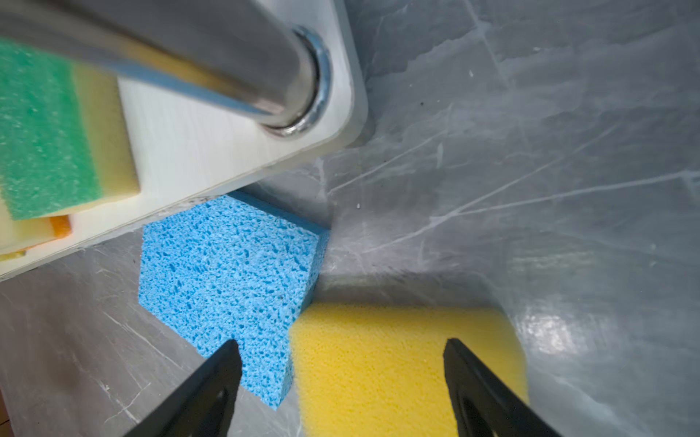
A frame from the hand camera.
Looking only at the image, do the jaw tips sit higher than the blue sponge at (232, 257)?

no

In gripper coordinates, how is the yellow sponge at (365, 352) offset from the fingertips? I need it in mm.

14 right, 29 down and 20 forward

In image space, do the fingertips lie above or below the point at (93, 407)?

above

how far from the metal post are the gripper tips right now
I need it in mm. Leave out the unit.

95

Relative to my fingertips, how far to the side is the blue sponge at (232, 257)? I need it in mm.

72 left

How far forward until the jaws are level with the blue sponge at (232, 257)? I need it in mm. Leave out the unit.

75

